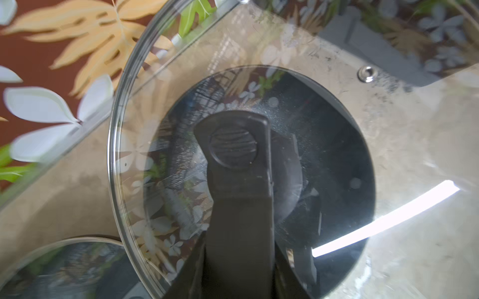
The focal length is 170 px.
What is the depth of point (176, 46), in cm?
38.2
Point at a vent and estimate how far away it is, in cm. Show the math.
Location: (367, 73)
Opposite edges: (357, 74), (377, 74)
Span in pixels = 377 - 357 = 20 px
True span ≈ 3.9 cm
Depth = focal length * true span / span in pixels = 170 * 3.9 / 20 = 33.1 cm
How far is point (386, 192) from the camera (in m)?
0.300
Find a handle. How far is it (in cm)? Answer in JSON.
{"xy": [238, 155], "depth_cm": 7.8}
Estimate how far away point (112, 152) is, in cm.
16.1
